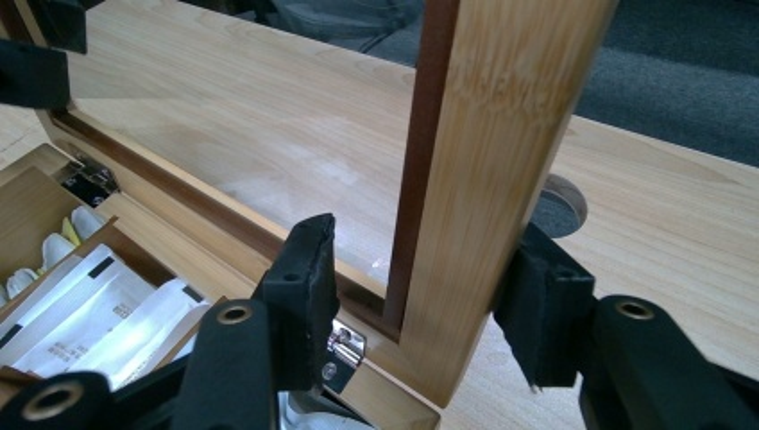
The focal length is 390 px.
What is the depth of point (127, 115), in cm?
32.8
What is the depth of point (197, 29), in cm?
40.3
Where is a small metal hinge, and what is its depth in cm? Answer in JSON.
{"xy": [346, 344], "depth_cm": 12.0}
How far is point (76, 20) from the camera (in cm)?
18.4
